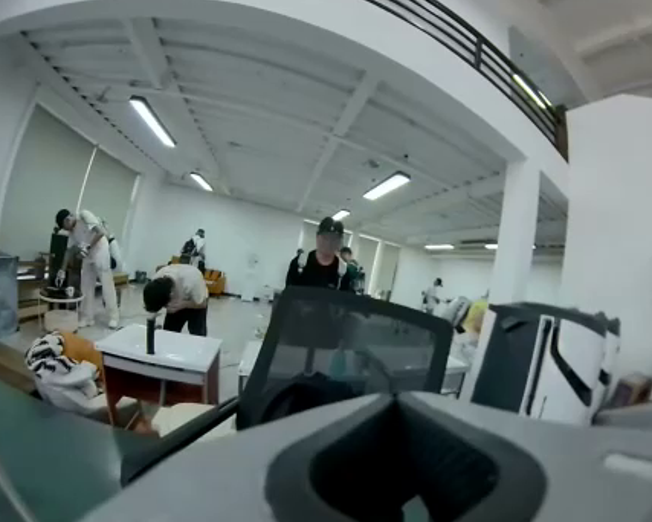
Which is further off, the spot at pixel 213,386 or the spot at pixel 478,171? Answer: The spot at pixel 478,171
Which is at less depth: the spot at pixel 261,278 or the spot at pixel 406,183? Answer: The spot at pixel 406,183
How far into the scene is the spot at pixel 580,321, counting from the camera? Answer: 0.69 meters
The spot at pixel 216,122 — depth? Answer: 2.92 meters
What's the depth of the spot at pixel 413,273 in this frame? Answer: 5.08 meters
